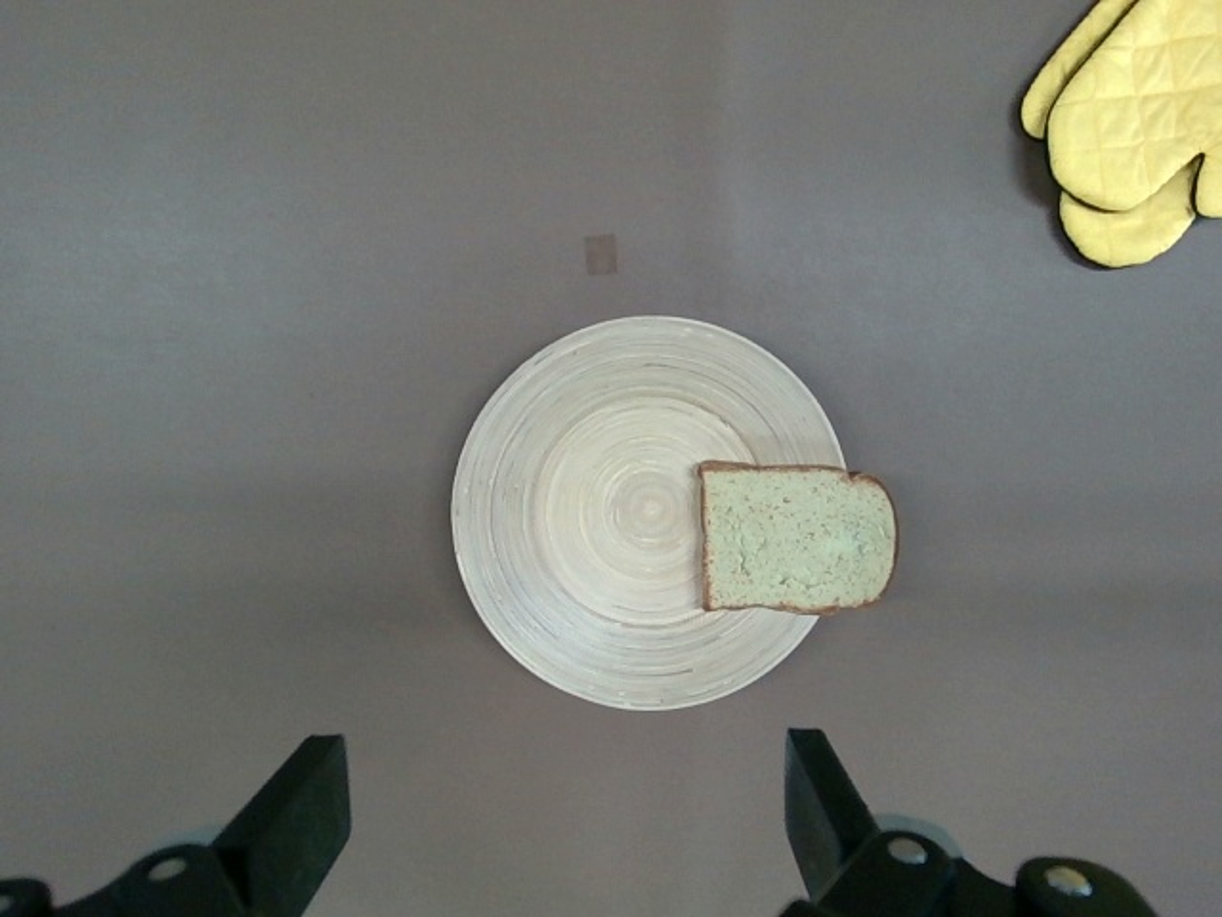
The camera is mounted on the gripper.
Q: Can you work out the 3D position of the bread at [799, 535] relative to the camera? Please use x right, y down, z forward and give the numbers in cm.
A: [13.4, 5.1, 54.6]
